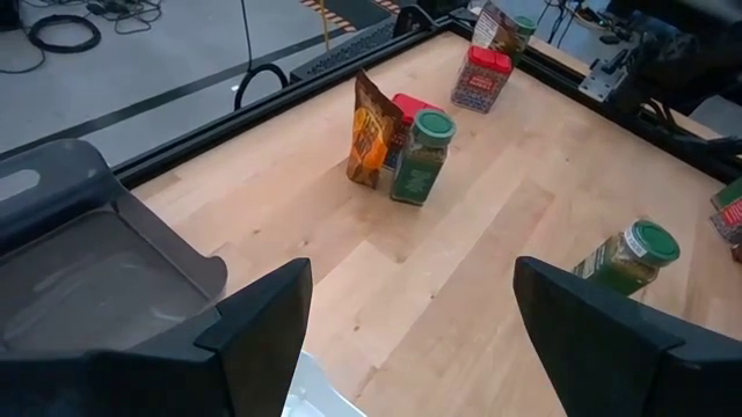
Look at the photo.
Give me the in-plane correction for aiming the gripper at the brown sachet near [377, 116]. -> left: 0.8 centimetres, then up: 1.7 centimetres
Would the hand remain short of the green-lidded jar near [624, 264] following a 40 centimetres forward move along its axis? Yes or no? -> no
Give the lateral move that would center the gripper on the green-lidded jar near [624, 264]. -> right: 22.3 centimetres
how far ahead along the gripper direction is the brown sachet near [377, 116] -> 29.4 centimetres
